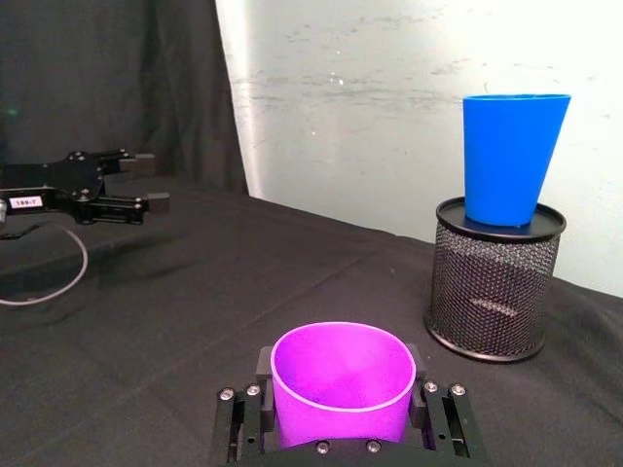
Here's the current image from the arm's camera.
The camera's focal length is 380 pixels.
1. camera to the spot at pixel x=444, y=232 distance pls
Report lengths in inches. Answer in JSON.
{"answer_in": 10.6}
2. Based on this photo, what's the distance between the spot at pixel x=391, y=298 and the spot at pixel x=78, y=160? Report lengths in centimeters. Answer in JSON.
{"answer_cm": 32.2}
